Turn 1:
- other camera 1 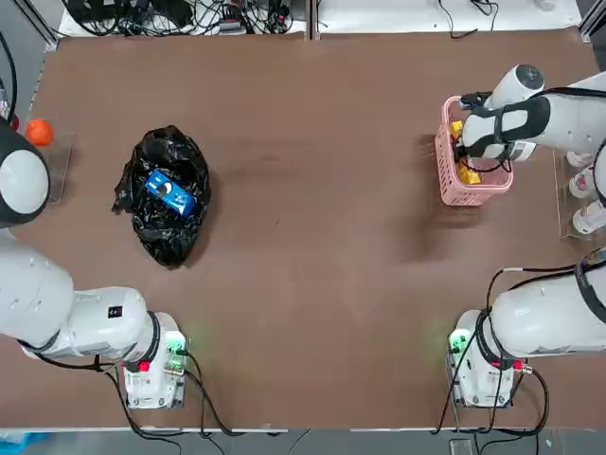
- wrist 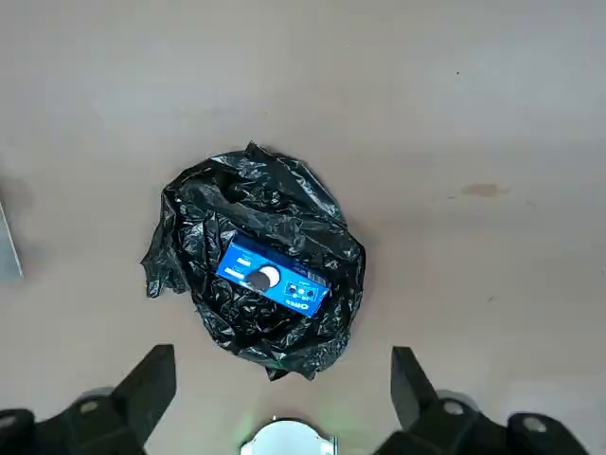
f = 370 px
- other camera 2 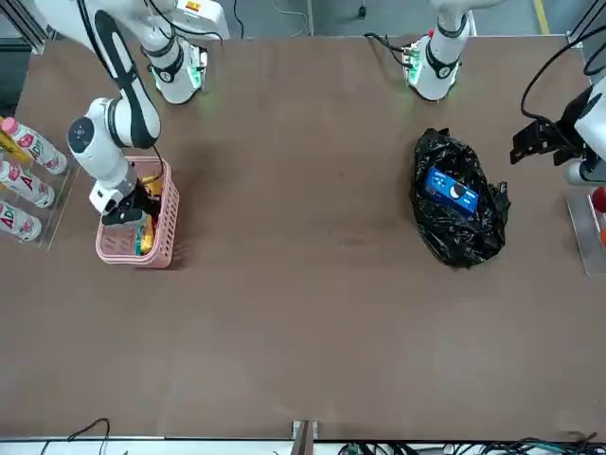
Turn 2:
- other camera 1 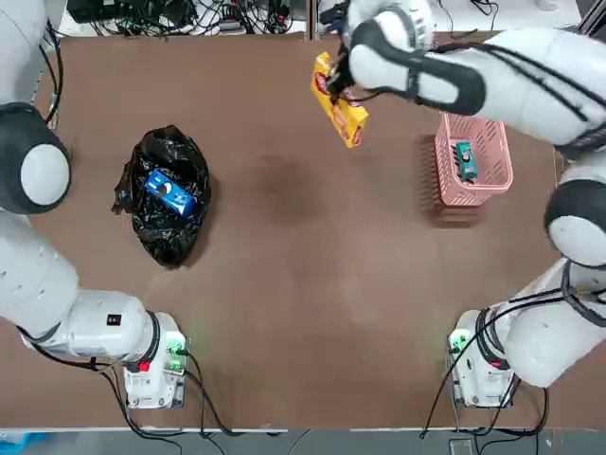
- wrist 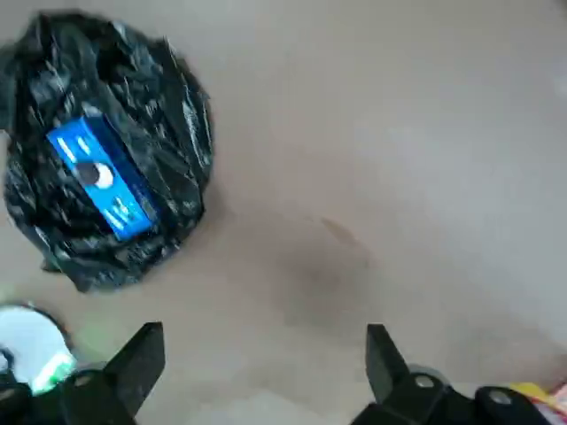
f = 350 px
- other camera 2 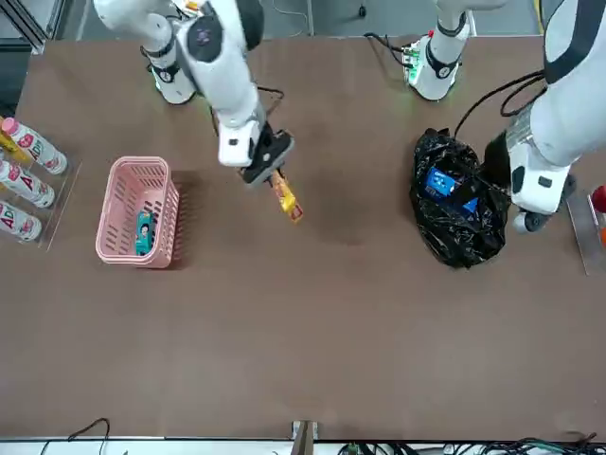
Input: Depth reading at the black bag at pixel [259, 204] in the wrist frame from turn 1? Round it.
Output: The black bag at pixel [259, 204] in the wrist frame from turn 1 has a depth from the camera of 0.52 m.
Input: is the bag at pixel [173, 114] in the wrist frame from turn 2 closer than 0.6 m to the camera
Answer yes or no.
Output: yes
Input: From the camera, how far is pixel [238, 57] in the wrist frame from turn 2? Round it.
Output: Looking through the camera, pixel [238, 57] in the wrist frame from turn 2 is about 0.49 m away.
